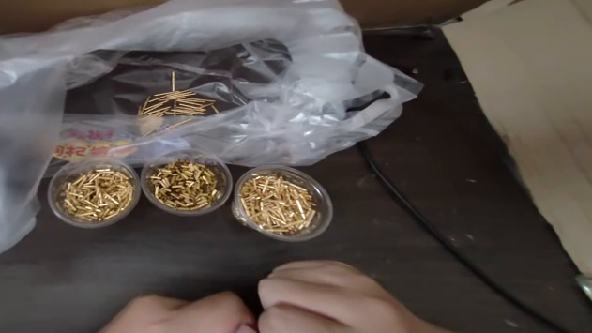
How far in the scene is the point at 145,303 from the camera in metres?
0.183

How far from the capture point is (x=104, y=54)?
0.239m

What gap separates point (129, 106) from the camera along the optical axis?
0.277 m

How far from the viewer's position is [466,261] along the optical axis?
356 mm

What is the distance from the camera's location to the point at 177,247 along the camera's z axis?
0.251 metres

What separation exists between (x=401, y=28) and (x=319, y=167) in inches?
12.60

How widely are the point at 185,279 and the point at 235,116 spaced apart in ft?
0.594

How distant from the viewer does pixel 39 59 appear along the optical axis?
0.255 ft

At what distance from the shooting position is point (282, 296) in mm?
203

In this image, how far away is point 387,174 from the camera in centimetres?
36.3

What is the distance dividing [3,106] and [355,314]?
21.1 cm

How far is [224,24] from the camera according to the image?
0.109 metres

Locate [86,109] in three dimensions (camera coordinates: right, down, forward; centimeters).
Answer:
(-21.1, -7.4, 27.1)

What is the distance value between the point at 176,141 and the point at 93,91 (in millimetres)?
127

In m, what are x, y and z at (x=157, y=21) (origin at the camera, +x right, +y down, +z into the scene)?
(-0.046, -0.071, 0.096)

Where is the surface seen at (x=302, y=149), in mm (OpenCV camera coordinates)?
(6, -19, 290)
